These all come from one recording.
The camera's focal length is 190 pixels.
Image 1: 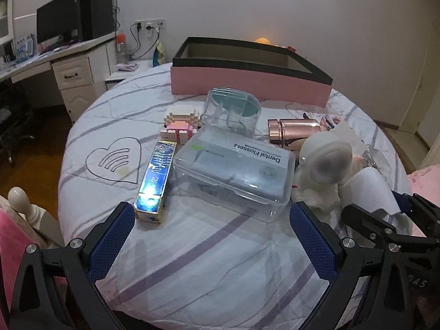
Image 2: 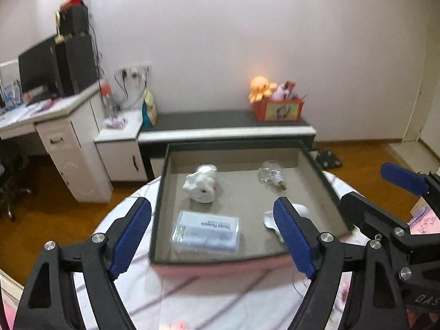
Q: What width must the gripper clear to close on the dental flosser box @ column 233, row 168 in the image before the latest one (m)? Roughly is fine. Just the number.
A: 0.06
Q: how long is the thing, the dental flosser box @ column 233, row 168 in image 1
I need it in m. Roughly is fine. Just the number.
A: 0.09
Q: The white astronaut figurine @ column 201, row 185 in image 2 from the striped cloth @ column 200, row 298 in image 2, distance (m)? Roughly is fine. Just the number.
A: 0.17
